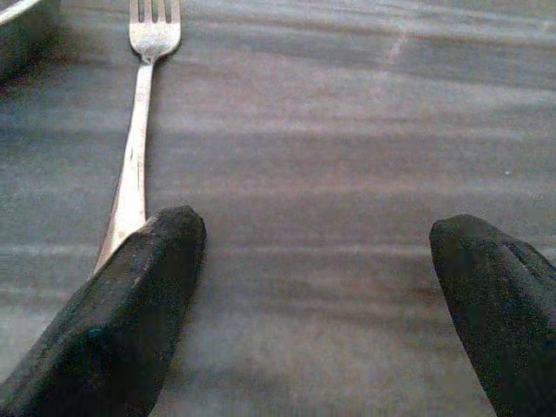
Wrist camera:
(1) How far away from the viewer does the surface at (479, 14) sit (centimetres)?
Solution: It's about 21.9 cm away.
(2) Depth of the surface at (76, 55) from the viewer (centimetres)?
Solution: 14.5 cm, roughly.
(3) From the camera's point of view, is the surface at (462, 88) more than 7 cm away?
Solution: Yes
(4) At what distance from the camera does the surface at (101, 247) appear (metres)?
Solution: The camera is 0.098 m from the surface at (101, 247).
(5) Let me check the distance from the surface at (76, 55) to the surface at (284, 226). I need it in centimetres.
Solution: Just about 11.5 cm.
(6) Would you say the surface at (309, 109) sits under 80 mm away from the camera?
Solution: No
